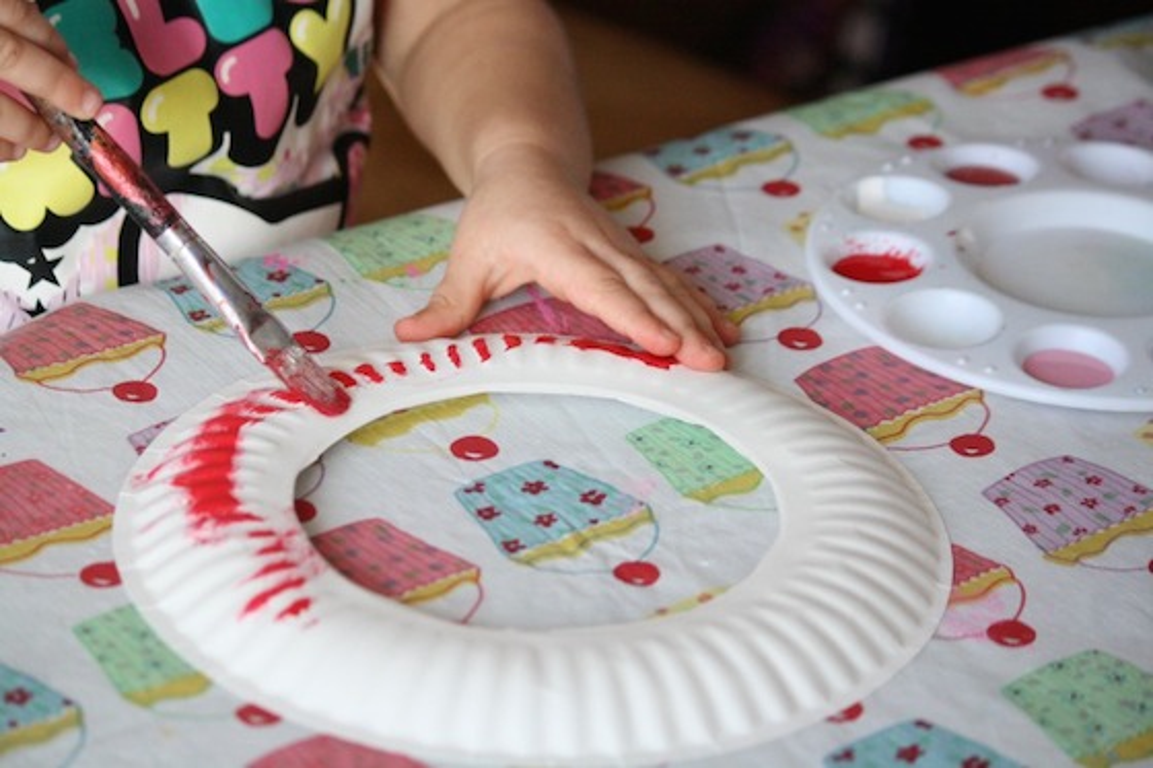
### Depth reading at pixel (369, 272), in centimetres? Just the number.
80

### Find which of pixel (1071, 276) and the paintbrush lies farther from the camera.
pixel (1071, 276)

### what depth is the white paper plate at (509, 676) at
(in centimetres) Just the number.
60

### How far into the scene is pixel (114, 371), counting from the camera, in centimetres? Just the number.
73

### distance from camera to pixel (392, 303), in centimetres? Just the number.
78

